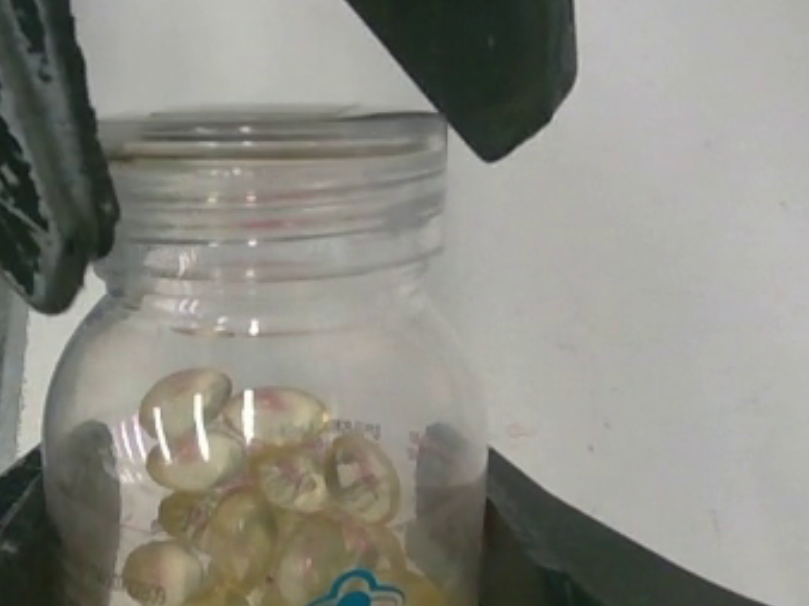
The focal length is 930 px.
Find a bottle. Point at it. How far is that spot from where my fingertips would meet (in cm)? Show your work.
Where the fingertips would meet: at (270, 440), depth ≈ 14.9 cm
Bottle: at (266, 441), depth ≈ 8.7 cm
Ahead = object depth - fingertip depth = 8.7 - 14.9 = -6.2 cm
Right of the fingertips ≈ 0.0 cm
Down from the fingertips ≈ -0.7 cm
Distance = √(ahead² + right² + down²) = √((-6.2)² + 0.0² + (-0.7)²) = 6.2 cm
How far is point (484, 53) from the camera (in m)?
0.121
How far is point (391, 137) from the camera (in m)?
0.086
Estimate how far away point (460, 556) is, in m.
0.100
